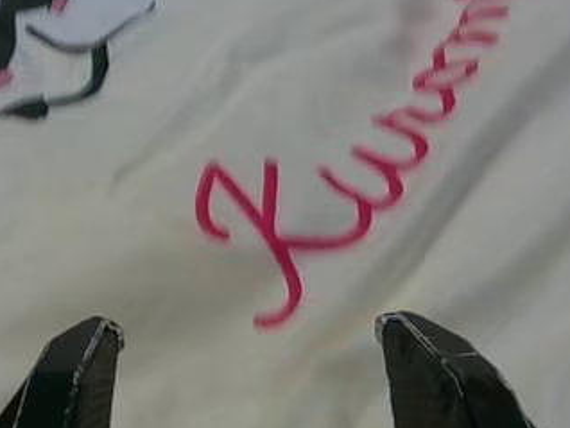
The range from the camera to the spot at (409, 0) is 0.292 meters.
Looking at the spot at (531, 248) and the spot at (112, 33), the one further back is the spot at (112, 33).
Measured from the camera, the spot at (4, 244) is 0.242 meters away.
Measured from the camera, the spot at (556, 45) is 0.269 meters away.
